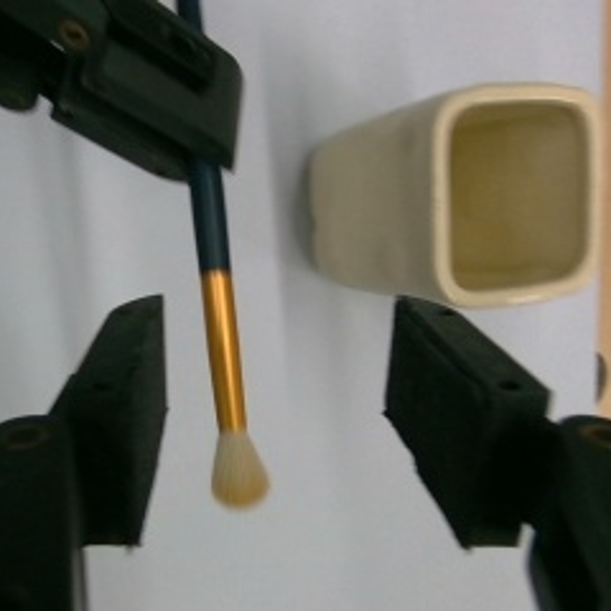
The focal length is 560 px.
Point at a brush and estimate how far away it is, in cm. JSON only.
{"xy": [210, 240], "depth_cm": 12.9}
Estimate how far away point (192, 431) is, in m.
0.29
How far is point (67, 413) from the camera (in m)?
0.07
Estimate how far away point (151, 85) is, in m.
0.11
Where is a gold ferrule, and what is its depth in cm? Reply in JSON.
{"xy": [217, 296], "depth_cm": 12.7}
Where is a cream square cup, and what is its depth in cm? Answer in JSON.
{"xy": [400, 192], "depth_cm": 21.4}
